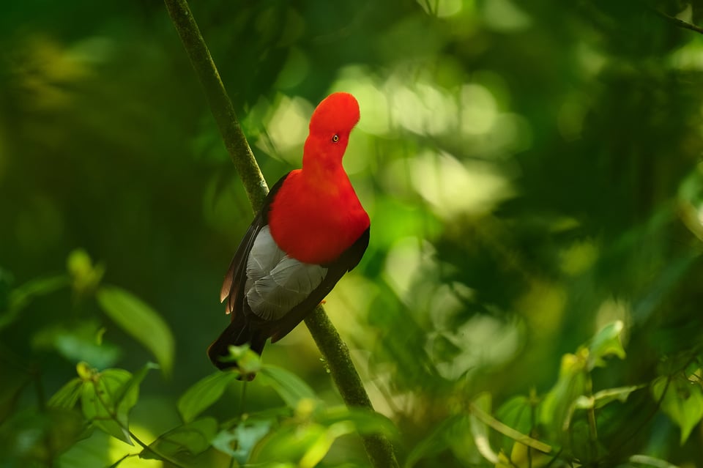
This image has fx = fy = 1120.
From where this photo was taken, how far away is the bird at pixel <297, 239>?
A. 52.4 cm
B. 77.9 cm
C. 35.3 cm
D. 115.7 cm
D

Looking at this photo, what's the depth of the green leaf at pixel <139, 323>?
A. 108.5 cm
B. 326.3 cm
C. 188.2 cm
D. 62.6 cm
A

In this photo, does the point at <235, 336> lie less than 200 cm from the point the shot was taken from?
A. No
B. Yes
B

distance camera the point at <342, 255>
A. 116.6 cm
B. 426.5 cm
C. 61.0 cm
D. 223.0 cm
A

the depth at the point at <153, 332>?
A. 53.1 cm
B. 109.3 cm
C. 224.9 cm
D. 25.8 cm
B

